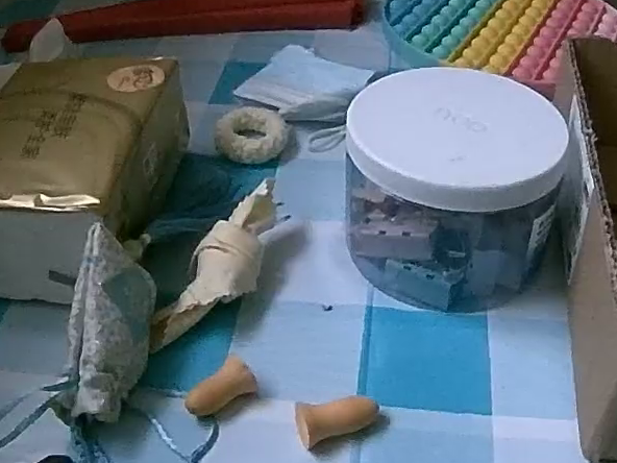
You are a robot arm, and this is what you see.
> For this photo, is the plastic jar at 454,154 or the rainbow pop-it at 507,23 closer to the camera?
The plastic jar.
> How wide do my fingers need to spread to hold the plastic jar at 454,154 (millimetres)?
87 millimeters.
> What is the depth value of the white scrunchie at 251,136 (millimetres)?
437 millimeters.
